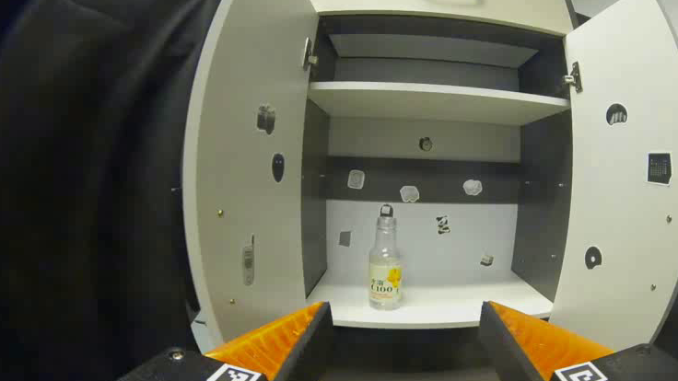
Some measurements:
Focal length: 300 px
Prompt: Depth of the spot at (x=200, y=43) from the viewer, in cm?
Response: 73.4 cm

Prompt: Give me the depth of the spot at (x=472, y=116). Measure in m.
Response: 0.576 m

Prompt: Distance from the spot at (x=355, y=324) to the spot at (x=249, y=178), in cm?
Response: 33.2 cm

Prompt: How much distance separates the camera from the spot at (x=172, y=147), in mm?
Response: 730 mm

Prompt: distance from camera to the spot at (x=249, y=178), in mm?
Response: 297 mm

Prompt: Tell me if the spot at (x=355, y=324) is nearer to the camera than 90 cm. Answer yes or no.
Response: yes

